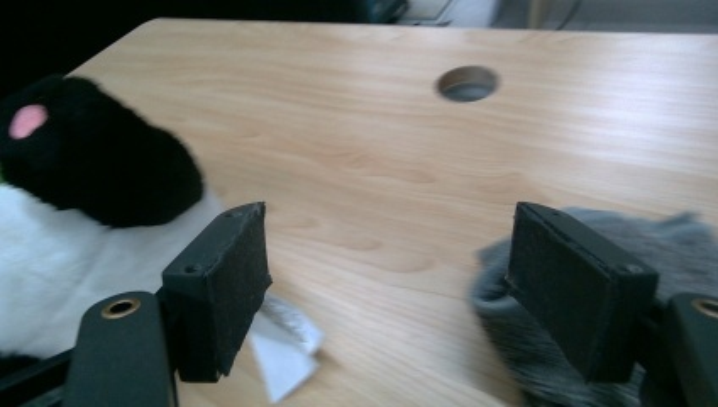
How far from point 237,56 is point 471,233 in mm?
353

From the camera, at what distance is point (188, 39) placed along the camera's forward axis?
0.500 meters

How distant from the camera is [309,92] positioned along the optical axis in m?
0.344

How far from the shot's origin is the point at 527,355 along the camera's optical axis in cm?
14.5

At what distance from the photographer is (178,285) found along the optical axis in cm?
6.7

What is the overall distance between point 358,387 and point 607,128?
217 mm

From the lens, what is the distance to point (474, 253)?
0.202 meters

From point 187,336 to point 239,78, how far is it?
37.4cm

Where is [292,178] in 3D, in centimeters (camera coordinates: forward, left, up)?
(27.5, 4.9, 1.8)

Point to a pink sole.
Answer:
(27,121)

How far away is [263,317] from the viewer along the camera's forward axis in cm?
20.8

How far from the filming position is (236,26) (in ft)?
1.600

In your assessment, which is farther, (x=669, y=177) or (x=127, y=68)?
(x=127, y=68)

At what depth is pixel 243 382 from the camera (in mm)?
188

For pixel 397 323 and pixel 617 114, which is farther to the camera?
pixel 617 114

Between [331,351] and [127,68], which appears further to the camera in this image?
[127,68]

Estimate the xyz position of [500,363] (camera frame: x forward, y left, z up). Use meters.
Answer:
(0.166, -0.064, -0.073)

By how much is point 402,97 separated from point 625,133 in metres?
0.158
